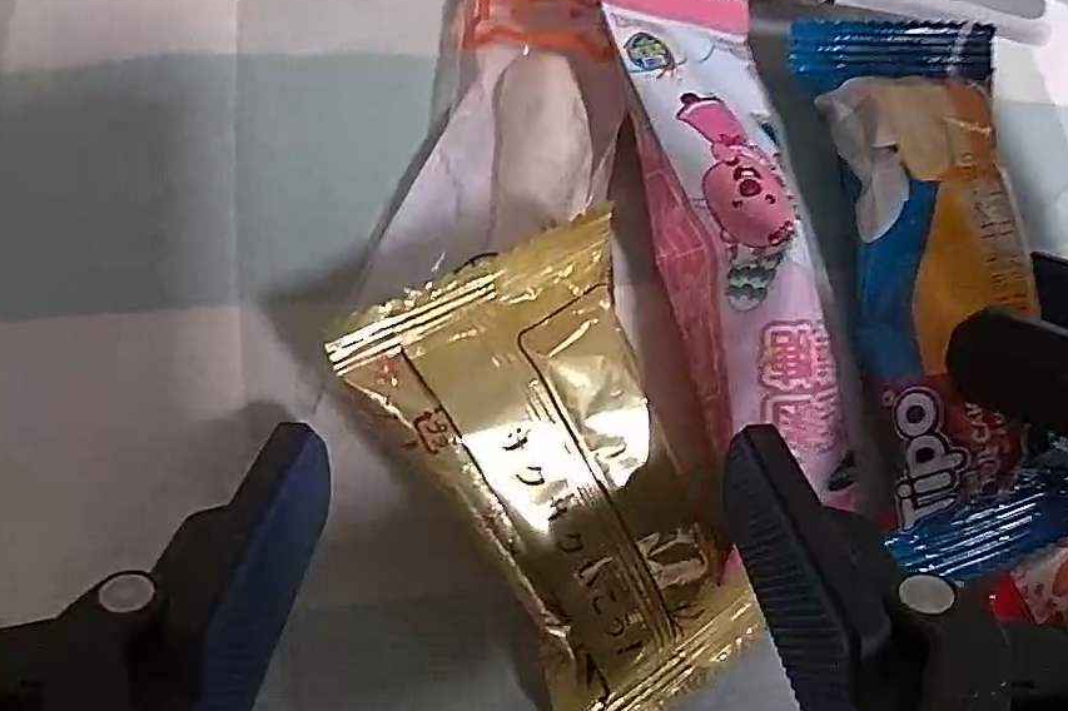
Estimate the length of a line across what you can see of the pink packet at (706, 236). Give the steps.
Actual size ≈ 3.3 cm
Edges: (653, 251), (797, 212)
Size in the image = √((797 - 653)² + (251 - 212)²) = 149 px
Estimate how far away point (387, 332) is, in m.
0.127
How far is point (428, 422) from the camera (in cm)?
12.7
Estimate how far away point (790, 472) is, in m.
0.098
